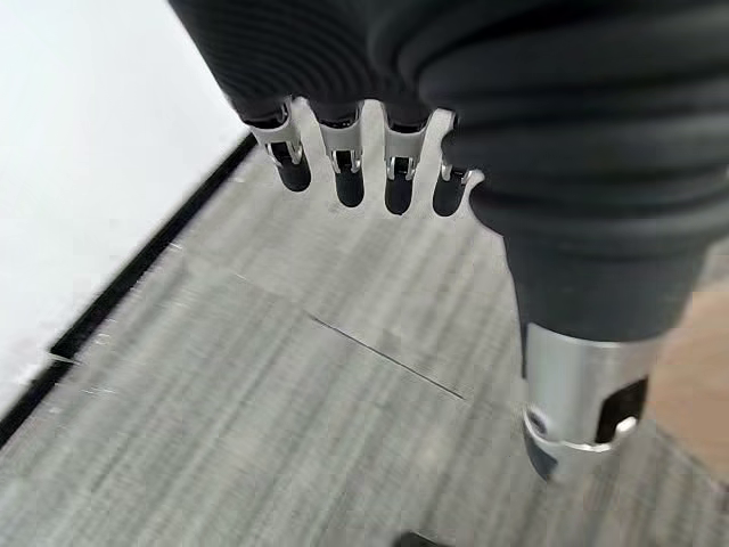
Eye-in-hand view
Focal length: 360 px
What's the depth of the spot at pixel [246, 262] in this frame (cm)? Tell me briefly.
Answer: The camera sees the spot at pixel [246, 262] at a depth of 69.4cm.
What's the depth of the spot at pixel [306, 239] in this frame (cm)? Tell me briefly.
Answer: The camera sees the spot at pixel [306, 239] at a depth of 70.8cm.
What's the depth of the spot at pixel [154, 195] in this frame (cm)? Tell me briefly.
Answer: The camera sees the spot at pixel [154, 195] at a depth of 65.6cm.
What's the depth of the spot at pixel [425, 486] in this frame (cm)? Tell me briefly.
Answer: The camera sees the spot at pixel [425, 486] at a depth of 53.1cm.
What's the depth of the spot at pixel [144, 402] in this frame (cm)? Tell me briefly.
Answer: The camera sees the spot at pixel [144, 402] at a depth of 59.6cm.
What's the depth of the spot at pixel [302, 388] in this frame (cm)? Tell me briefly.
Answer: The camera sees the spot at pixel [302, 388] at a depth of 59.5cm.
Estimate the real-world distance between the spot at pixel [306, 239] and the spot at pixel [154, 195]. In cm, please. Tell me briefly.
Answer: The spot at pixel [306, 239] and the spot at pixel [154, 195] sit about 28.3cm from each other.
